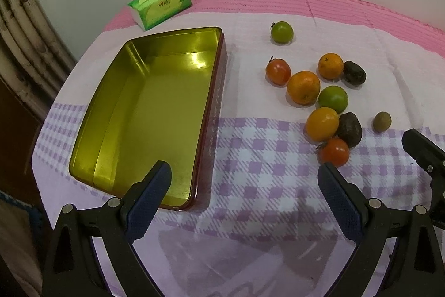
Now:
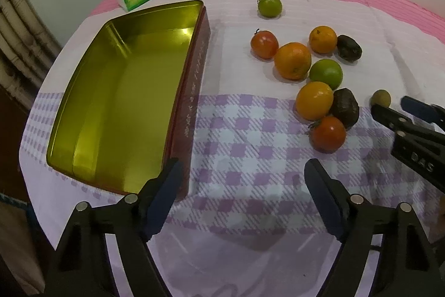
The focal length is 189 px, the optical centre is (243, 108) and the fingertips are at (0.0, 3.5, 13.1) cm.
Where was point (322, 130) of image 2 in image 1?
[328, 150]
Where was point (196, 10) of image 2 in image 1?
[216, 37]
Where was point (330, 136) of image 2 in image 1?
[335, 155]
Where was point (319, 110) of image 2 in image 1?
[326, 132]
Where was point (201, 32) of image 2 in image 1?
[221, 59]
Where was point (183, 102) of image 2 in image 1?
[208, 124]
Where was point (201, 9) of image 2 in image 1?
[220, 36]
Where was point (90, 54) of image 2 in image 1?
[110, 71]
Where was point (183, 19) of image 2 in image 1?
[201, 44]
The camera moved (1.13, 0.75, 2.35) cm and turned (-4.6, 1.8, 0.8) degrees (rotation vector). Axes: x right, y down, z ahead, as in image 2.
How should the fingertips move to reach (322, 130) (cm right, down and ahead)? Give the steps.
Same point in image 1: (328, 150)
Lens distortion: small
Without the rotation = (328, 150) rotated by (4.6, -1.8, -0.8) degrees = (320, 133)
Disparity in y = 133 - 130 = 3 px, too small to triangulate
Estimated depth ≈ 15.1 cm
Right of the camera ≈ 6.7 cm
Down from the camera ≈ 1.8 cm
Offset = (right, down, depth) - fingertips = (6.7, 1.8, 15.1) - (0.0, 3.5, 13.1) = (6.7, -1.7, 2.0) cm
Would closing now pinch that exact spot? no
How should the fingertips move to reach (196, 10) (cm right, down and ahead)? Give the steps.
Same point in image 1: (216, 37)
Lens distortion: too large to triangulate
Estimated depth ≈ 22.4 cm
Right of the camera ≈ -6.3 cm
Down from the camera ≈ -13.2 cm
Offset = (right, down, depth) - fingertips = (-6.3, -13.2, 22.4) - (0.0, 3.5, 13.1) = (-6.3, -16.7, 9.3) cm
Would closing now pinch that exact spot? no
